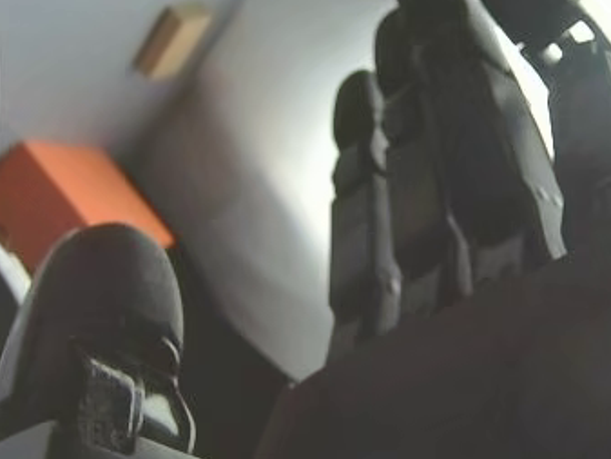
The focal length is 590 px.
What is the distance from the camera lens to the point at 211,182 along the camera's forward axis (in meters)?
0.604

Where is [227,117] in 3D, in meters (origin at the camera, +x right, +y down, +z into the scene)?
(-0.069, -0.102, 0.556)

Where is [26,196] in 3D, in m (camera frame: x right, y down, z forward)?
(-0.193, -0.023, 0.452)

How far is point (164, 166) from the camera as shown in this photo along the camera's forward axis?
2.036 feet

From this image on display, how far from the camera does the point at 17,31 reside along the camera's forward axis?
0.342 metres

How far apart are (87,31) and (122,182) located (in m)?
0.180

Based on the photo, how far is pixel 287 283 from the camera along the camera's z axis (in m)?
0.625

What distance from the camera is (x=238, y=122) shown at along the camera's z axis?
55.3 centimetres

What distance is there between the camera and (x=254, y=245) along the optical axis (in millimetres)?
620

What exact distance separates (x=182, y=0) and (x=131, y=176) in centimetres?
26.4

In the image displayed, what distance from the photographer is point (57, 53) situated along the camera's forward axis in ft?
1.262

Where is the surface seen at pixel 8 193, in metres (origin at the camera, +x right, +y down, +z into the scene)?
(-0.205, -0.026, 0.455)

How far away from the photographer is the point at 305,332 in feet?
2.127

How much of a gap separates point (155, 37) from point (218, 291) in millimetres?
311

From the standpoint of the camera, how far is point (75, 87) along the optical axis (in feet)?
1.421
